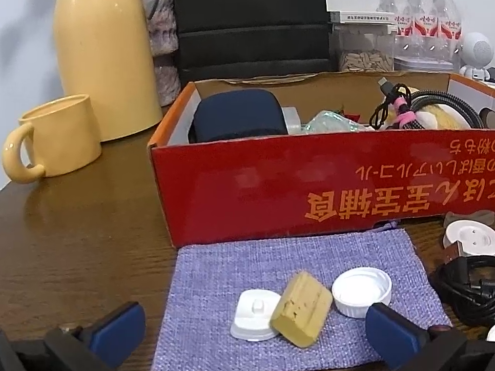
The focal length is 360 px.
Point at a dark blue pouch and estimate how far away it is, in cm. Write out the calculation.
Location: (239, 114)
Endpoints: (193, 119), (282, 110)
Apparent size = sqrt((282 - 193)^2 + (119 - 110)^2) = 89 px
Real size ≈ 7.2 cm
Depth = focal length * real size / apparent size = 360 * 7.2 / 89 = 29.1 cm
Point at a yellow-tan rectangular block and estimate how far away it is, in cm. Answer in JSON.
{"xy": [302, 307], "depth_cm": 15.7}
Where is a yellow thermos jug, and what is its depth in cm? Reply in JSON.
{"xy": [100, 39], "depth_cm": 39.1}
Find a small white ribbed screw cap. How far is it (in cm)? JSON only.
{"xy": [361, 290], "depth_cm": 17.1}
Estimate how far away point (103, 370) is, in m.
0.071
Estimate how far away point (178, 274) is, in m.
0.204
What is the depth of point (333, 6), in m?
0.619
